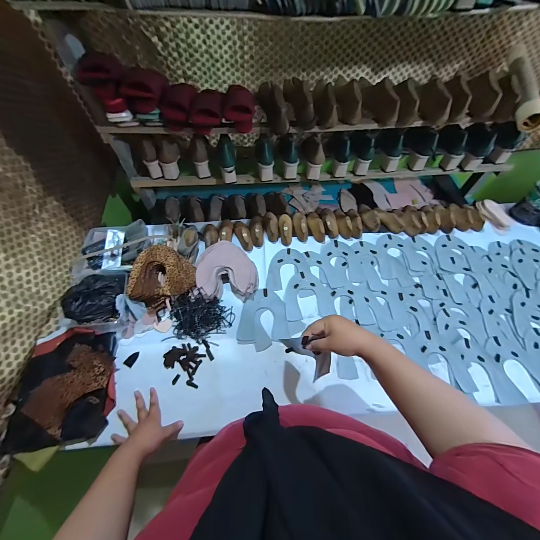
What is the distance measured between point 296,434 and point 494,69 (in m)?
1.493

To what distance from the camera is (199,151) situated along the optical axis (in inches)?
33.31

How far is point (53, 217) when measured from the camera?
0.770 meters

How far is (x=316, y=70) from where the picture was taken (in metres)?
0.944

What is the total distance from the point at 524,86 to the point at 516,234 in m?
0.491

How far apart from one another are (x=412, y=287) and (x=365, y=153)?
0.502m

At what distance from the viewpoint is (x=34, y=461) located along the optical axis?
21.51 inches

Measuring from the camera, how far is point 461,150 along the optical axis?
35.89 inches

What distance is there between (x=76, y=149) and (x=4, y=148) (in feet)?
0.920

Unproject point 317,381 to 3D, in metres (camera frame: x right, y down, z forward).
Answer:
(0.126, 0.296, 0.646)

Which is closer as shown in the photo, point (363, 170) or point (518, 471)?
point (518, 471)

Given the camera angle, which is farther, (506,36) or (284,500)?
(506,36)

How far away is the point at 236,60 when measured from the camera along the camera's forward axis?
2.961 feet

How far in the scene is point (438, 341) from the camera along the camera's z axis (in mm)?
707

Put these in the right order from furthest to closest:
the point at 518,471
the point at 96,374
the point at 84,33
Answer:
1. the point at 84,33
2. the point at 96,374
3. the point at 518,471

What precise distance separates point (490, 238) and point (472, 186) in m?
0.423

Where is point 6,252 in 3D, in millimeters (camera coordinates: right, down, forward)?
(-669, -44, 621)

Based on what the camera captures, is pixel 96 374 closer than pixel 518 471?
No

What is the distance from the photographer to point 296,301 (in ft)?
2.536

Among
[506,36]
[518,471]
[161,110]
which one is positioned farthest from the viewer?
[506,36]

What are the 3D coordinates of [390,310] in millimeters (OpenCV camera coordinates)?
(375, 124, 761)

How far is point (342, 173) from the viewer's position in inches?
36.15

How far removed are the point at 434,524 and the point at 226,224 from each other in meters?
0.884
